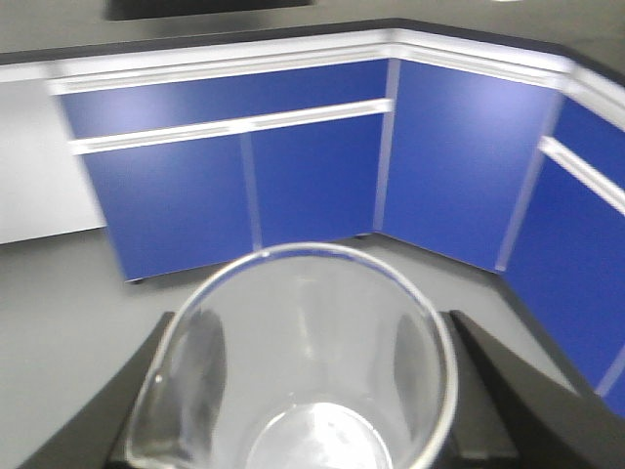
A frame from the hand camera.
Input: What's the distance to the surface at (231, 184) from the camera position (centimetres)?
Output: Roughly 128.4 cm from the viewpoint.
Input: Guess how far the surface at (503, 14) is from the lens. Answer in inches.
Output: Looks like 44.9 in.
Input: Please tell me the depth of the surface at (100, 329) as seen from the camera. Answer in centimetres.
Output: I'd estimate 135.9 cm.
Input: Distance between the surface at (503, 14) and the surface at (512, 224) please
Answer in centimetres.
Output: 52.5 cm
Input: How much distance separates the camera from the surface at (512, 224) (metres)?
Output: About 1.296 m from the camera.
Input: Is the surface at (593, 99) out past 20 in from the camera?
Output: Yes.
